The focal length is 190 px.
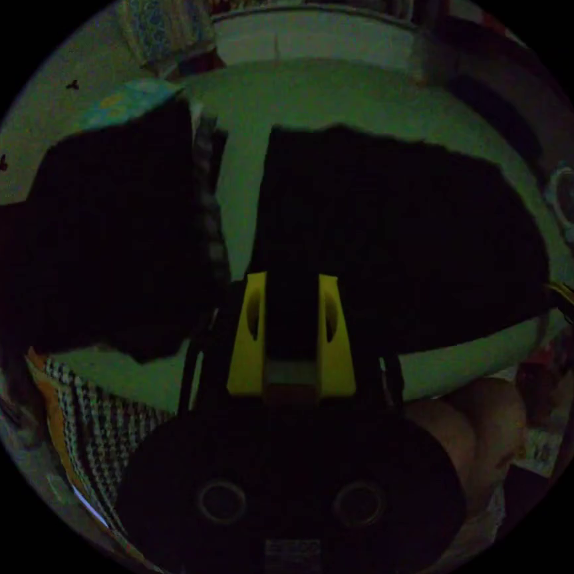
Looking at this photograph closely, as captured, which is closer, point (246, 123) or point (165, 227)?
point (165, 227)

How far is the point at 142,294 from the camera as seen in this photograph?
0.189 meters

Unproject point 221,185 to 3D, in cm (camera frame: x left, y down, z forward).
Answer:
(12.9, -19.7, 32.0)

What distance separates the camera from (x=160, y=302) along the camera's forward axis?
204 mm

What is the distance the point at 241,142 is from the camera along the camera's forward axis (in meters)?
0.343

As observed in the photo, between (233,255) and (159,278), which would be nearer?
(159,278)

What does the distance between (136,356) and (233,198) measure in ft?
1.085

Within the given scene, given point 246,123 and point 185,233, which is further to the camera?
point 246,123

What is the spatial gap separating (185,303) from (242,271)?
0.325ft

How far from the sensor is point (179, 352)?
0.900ft

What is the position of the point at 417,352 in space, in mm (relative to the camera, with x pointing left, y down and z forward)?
(-221, 111, 258)

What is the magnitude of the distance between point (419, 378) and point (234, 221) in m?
0.426

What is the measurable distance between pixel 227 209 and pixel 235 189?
0.046m

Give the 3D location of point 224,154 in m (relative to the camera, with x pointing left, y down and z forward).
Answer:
(0.140, -0.291, 0.338)

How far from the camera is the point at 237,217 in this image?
30.4 centimetres

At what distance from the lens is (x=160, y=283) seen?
20.0 centimetres

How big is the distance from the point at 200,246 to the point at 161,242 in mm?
51

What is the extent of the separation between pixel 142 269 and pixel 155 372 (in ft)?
0.709

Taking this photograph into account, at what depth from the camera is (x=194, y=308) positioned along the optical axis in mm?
231

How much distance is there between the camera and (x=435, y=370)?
25.4 centimetres

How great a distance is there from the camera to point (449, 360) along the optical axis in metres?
0.254
